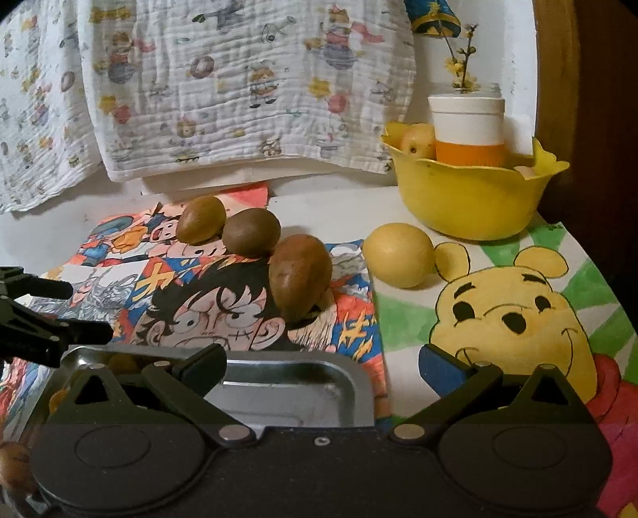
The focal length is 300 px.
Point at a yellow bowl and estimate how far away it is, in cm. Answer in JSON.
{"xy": [477, 204], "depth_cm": 24.0}
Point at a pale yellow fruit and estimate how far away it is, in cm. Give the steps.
Position in the image: (397, 252)
Endpoints: (364, 255), (434, 255)
Size in the image = 434 - 364 = 70 px
Real size ~ 6.0 cm
Depth = focal length * real size / size in the image = 300 * 6.0 / 70 = 25.7 cm
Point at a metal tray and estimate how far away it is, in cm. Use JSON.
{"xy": [275, 389], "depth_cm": 18.8}
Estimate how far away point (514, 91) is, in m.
0.31
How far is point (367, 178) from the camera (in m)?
0.42
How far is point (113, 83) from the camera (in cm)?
27.1
